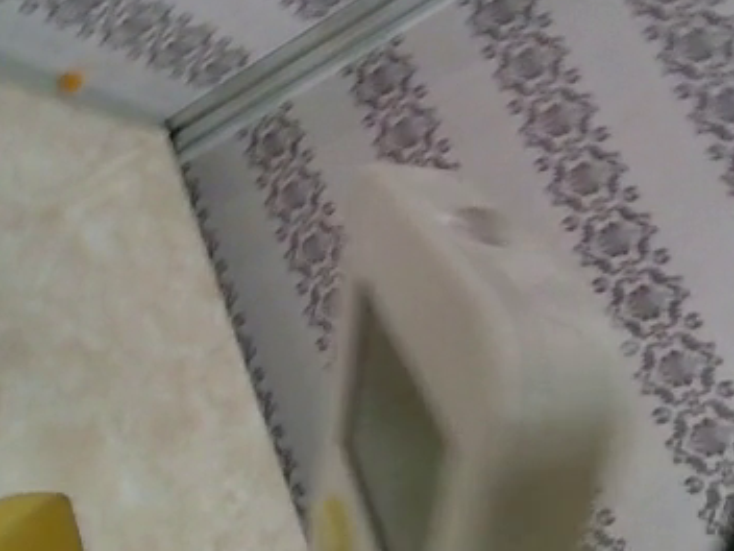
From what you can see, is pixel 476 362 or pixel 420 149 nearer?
pixel 476 362

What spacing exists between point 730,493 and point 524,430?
656 mm

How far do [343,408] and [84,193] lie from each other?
0.600 m

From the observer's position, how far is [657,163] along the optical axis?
26.87 inches

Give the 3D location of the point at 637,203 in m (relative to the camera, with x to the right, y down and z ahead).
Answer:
(0.231, -0.062, 0.688)

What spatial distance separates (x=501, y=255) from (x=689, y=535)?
2.150ft

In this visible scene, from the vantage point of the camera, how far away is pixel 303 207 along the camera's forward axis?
2.706ft

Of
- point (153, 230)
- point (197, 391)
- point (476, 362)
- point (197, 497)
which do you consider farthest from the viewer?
point (153, 230)

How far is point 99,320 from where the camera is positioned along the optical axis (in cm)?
61.2

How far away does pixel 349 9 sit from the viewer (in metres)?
0.786

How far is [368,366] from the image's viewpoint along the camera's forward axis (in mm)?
100

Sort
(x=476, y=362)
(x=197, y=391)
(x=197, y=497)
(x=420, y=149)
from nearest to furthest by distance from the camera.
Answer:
(x=476, y=362) → (x=197, y=497) → (x=197, y=391) → (x=420, y=149)

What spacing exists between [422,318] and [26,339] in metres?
0.513

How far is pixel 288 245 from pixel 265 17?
0.221 meters

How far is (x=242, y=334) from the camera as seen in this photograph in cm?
84.2

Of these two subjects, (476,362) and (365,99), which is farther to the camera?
(365,99)

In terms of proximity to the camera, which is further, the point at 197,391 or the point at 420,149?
the point at 420,149

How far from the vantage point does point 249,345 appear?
0.837 m

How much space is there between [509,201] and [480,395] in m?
0.680

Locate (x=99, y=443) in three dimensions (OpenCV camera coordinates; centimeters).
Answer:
(-17.8, 11.1, 56.0)

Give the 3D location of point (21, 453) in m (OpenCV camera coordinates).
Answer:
(-0.205, 0.106, 0.502)

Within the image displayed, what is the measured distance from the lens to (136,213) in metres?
0.708

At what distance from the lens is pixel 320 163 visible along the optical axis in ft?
2.695
